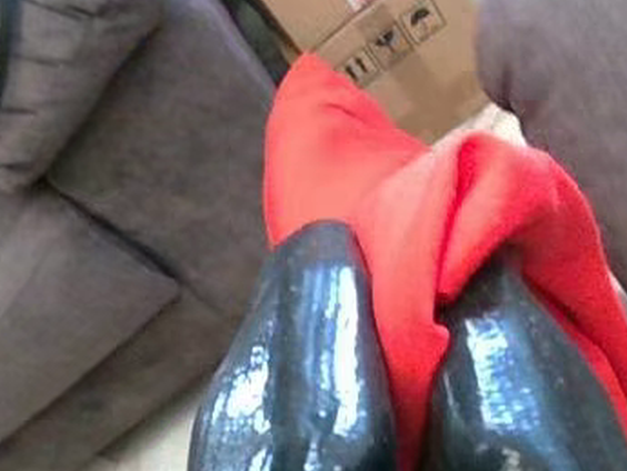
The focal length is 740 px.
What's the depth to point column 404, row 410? ~6.3 centimetres.
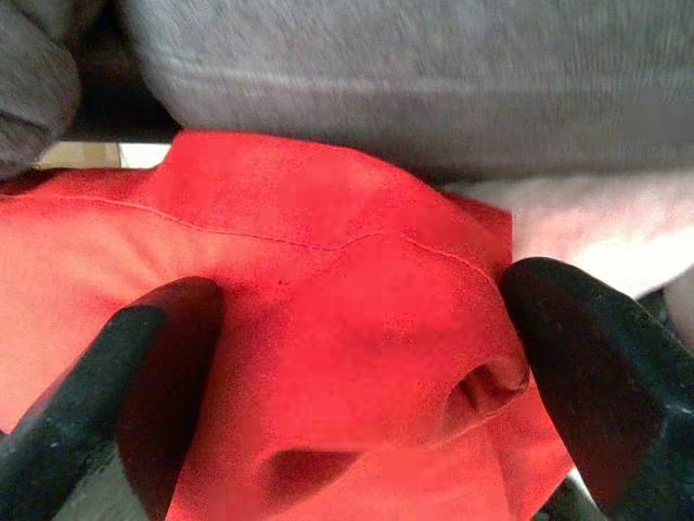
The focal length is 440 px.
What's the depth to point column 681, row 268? ~15.0 centimetres.
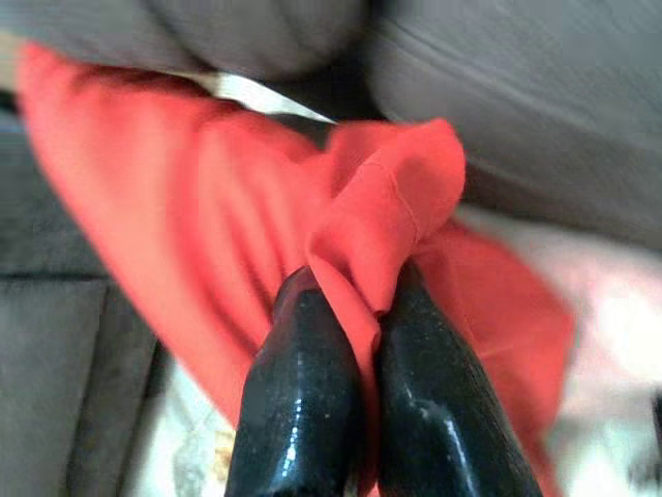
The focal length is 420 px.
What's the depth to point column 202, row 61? ~17.5 centimetres.
